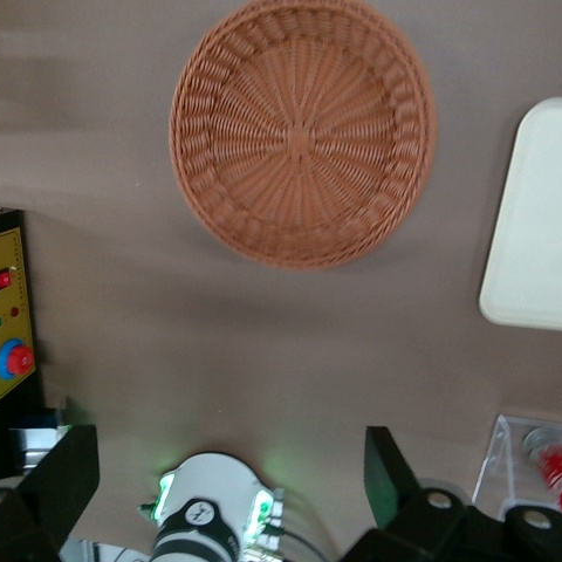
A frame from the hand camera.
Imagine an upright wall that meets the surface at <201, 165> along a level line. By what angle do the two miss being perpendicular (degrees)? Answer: ~55 deg.
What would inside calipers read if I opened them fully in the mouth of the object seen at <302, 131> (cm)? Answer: ~27.6 centimetres.
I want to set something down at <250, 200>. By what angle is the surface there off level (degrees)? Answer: ~4 deg.
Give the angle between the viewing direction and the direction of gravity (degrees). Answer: ~20 deg.
